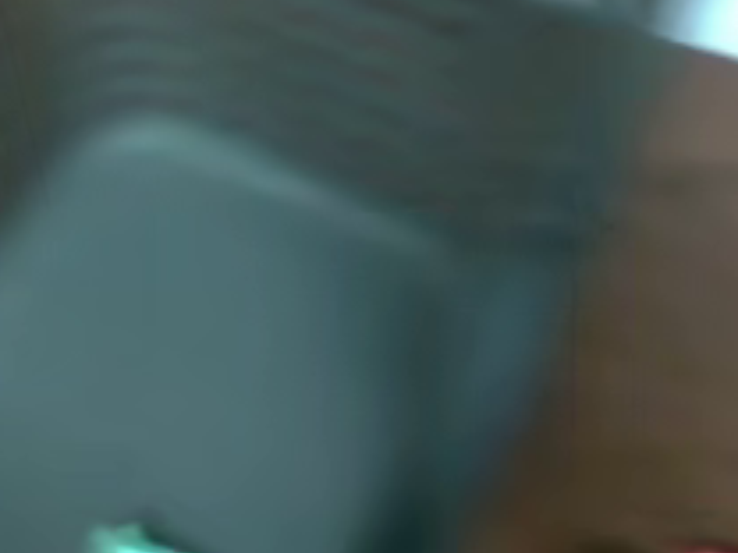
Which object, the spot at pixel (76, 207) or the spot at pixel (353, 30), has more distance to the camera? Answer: The spot at pixel (76, 207)
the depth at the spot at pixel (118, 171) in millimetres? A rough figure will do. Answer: 587 mm
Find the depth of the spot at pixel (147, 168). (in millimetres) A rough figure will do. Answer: 589 mm
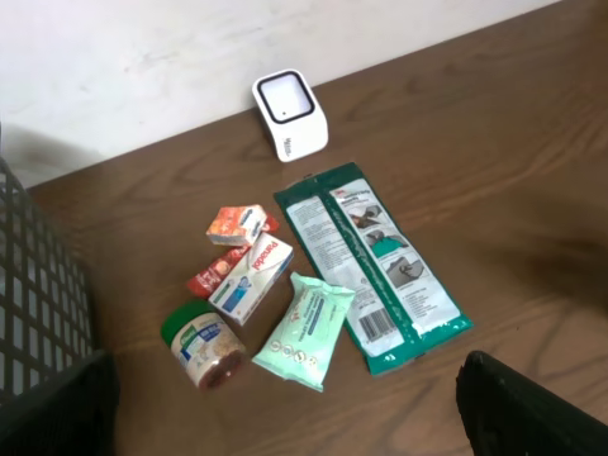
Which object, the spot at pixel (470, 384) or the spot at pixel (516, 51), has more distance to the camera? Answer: The spot at pixel (516, 51)
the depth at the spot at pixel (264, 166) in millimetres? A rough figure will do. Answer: 668 mm
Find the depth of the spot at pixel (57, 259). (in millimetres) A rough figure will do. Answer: 441 mm
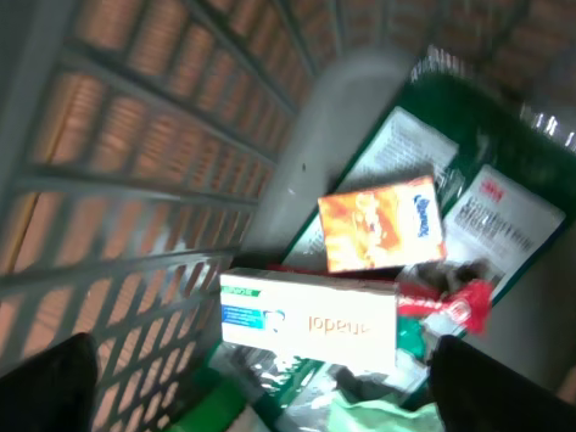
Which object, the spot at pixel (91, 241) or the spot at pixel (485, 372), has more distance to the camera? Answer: The spot at pixel (91, 241)
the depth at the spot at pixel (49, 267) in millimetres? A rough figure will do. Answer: 137 mm
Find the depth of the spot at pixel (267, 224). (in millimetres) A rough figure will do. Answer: 311 mm
